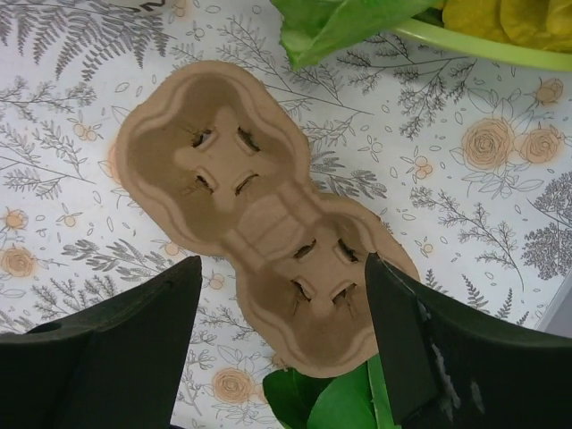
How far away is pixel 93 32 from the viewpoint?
0.26 meters

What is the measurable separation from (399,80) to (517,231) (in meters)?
0.16

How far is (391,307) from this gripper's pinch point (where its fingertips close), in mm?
51

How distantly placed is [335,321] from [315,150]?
13.0 centimetres

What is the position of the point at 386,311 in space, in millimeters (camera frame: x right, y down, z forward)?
(34, 32, 119)

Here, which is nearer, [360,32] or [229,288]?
[360,32]

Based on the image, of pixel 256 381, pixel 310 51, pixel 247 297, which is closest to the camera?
pixel 310 51

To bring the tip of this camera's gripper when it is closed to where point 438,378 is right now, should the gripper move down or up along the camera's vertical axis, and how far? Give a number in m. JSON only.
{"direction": "down", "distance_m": 0.017}

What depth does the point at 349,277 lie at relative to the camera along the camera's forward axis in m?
0.26

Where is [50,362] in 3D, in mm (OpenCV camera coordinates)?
(-38, 23, 55)

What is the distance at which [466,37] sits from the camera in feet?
0.59

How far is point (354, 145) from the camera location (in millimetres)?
273

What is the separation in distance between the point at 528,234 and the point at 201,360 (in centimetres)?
30.4

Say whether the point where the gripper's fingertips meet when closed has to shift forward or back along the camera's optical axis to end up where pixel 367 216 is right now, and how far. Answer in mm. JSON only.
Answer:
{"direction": "forward", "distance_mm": 66}

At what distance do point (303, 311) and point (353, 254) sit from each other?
0.06m

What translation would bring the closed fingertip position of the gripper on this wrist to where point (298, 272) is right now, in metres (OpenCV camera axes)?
(0.011, 0.021, 0.113)

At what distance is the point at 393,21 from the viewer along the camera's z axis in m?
0.15

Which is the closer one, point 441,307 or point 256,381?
point 441,307

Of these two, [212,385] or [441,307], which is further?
[212,385]

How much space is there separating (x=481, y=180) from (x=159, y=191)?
0.790 feet

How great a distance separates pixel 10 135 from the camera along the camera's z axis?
27.9 cm

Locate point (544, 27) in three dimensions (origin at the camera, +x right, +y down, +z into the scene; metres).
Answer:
(0.150, -0.111, 0.202)

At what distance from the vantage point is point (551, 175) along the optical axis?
0.27m

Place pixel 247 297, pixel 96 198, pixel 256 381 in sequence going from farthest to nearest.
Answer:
1. pixel 256 381
2. pixel 96 198
3. pixel 247 297

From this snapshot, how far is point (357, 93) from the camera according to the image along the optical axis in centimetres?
26.4

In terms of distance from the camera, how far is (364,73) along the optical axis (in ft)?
0.85

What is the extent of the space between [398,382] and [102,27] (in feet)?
0.98
